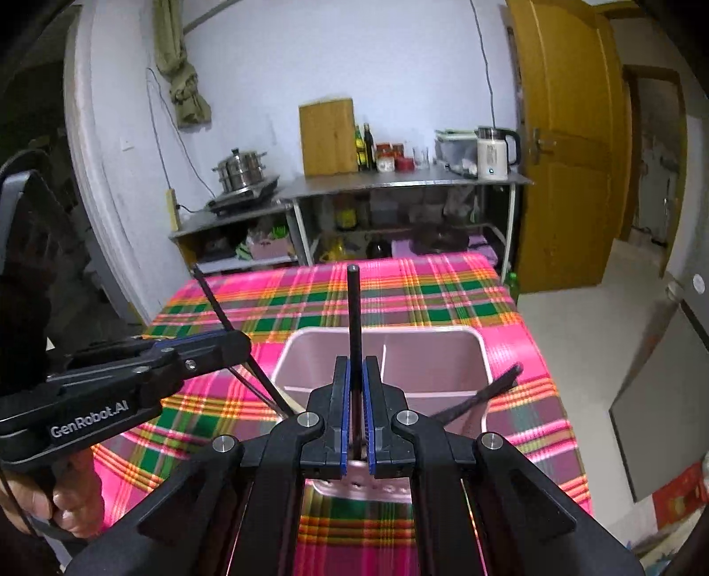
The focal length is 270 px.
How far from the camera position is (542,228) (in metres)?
1.19

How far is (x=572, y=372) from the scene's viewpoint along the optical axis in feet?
3.15

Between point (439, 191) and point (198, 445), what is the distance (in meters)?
1.55

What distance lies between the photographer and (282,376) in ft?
0.64

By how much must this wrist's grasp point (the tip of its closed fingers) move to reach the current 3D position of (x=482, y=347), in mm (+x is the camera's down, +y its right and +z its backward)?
(-1, 91, -48)

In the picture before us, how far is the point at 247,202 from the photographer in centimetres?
118.8

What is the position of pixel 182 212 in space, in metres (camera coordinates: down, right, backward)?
(-0.498, -0.998, -1.314)

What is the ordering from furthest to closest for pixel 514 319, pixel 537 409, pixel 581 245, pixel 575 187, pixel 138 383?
pixel 581 245 > pixel 575 187 > pixel 514 319 > pixel 537 409 > pixel 138 383

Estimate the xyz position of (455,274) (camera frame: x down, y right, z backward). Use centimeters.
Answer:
(-4.7, 20.0, -50.8)

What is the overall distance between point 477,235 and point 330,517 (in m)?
1.53

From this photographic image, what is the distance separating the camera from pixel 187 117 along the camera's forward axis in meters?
1.17

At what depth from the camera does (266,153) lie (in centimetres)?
131.3

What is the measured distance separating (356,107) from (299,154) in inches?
17.38

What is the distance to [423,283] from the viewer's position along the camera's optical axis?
49.6cm

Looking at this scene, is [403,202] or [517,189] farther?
[403,202]

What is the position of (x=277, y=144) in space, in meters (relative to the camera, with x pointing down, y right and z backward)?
(-0.924, -0.455, -1.407)

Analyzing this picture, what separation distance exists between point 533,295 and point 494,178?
83.6cm

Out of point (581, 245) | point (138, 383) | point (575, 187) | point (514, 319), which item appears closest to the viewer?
point (138, 383)

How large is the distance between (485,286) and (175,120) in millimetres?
1826

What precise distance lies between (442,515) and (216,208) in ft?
4.74

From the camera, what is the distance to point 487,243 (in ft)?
4.45

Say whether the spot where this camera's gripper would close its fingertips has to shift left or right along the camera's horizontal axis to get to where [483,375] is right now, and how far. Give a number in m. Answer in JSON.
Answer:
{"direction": "right", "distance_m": 0.087}

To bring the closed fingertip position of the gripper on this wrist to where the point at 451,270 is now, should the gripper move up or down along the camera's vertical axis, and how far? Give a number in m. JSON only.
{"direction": "up", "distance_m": 0.093}

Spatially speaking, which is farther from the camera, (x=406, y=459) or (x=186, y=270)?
(x=186, y=270)

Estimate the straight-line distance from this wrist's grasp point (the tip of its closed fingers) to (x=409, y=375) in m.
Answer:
0.11

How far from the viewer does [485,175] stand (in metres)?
1.02
